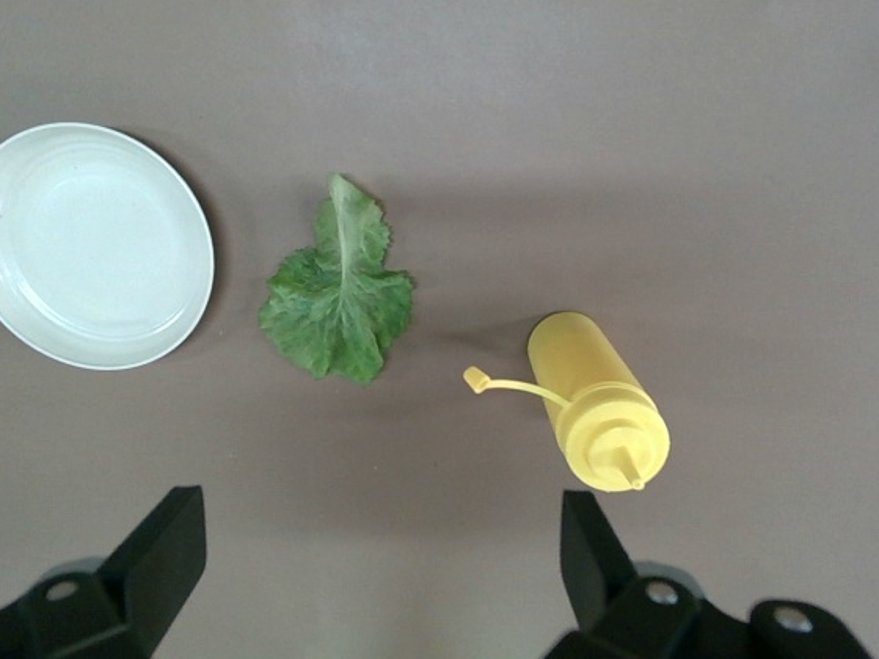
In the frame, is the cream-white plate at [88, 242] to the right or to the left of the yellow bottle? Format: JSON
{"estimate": "left"}
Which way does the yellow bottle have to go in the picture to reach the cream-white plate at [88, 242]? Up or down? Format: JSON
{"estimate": "up"}
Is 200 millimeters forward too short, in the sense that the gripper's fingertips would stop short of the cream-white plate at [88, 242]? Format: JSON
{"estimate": true}
